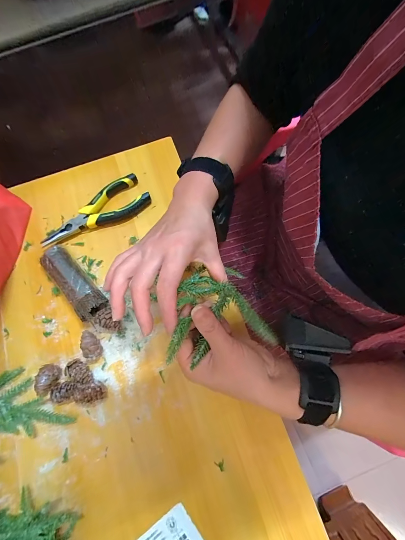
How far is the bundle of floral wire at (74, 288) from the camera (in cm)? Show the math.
Edges: (47, 249), (96, 312)
Actual size across the line of sight ≈ 10.4 cm
Size in the image = √((96 − 47)² + (312 − 249)²) = 80 px
Focal length ≈ 240 px
Distance from the camera = focal length × actual size ÷ size in the image = 240 × 10.4 ÷ 80 = 31.2 cm
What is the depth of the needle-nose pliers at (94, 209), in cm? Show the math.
Edges: (54, 244), (147, 192)
Actual size across the line of sight ≈ 15.1 cm
Size in the image = √((147 − 54)² + (244 − 192)²) = 107 px
Distance from the camera = focal length × actual size ÷ size in the image = 240 × 15.1 ÷ 107 = 33.9 cm
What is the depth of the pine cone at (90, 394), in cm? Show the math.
Edges: (73, 393), (107, 393)
Actual size across the line of sight ≈ 3.8 cm
Size in the image = 107 − 73 = 34 px
Distance from the camera = focal length × actual size ÷ size in the image = 240 × 3.8 ÷ 34 = 26.8 cm
